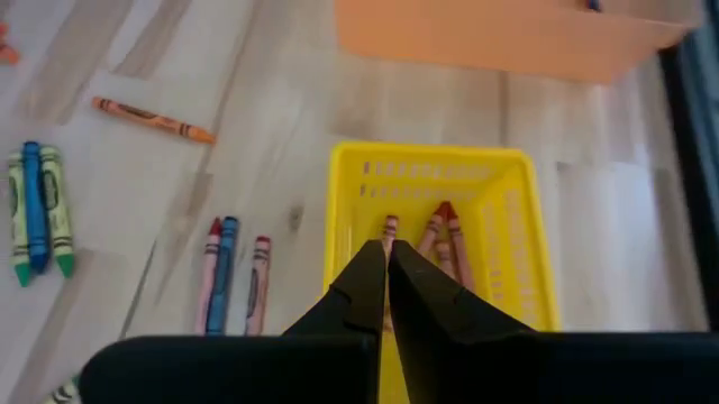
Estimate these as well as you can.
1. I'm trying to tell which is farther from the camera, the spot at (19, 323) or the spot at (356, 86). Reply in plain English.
Out of the spot at (19, 323) and the spot at (356, 86), the one further from the camera is the spot at (356, 86).
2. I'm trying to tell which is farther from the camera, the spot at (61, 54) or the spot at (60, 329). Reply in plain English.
Out of the spot at (61, 54) and the spot at (60, 329), the one further from the camera is the spot at (61, 54).
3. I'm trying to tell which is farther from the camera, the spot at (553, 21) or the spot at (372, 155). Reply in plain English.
Out of the spot at (553, 21) and the spot at (372, 155), the one further from the camera is the spot at (553, 21).
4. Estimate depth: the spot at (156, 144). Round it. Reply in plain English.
The spot at (156, 144) sits 25 cm from the camera.
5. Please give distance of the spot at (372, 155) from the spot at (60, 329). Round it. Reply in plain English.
The distance from the spot at (372, 155) to the spot at (60, 329) is 20 cm.
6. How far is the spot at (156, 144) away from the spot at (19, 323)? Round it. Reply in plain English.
A string stretched from the spot at (156, 144) to the spot at (19, 323) would measure 13 cm.
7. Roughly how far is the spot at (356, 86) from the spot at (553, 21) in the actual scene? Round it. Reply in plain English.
The distance from the spot at (356, 86) to the spot at (553, 21) is 14 cm.
